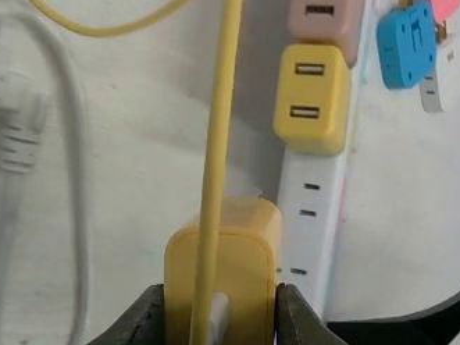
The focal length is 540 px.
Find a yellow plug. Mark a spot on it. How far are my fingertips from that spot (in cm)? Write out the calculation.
Where the fingertips would meet: at (224, 294), depth ~ 14.8 cm
Yellow plug: at (316, 75), depth ~ 22.1 cm
Ahead = object depth - fingertip depth = 22.1 - 14.8 = 7.3 cm
Right of the fingertips ~ 3.3 cm
Down from the fingertips ~ -7.7 cm
Total distance = sqrt(ahead**2 + right**2 + down**2) = sqrt(7.3**2 + 3.3**2 + (-7.7)**2) = 11.1 cm
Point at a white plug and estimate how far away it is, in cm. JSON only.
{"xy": [442, 88], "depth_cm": 45.5}
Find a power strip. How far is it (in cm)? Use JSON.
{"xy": [311, 180], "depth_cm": 25.6}
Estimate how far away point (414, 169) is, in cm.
46.4
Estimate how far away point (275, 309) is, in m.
0.13
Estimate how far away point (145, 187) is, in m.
0.25
